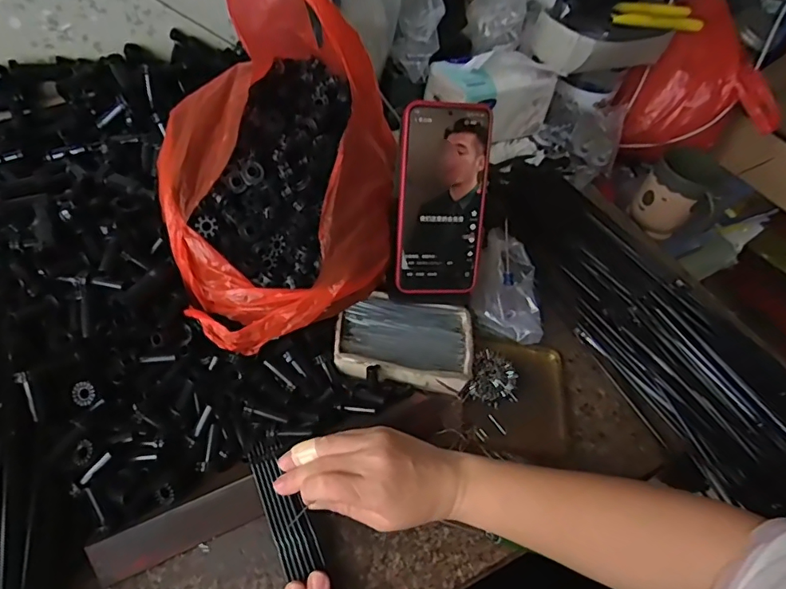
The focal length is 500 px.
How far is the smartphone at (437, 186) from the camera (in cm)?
44.7
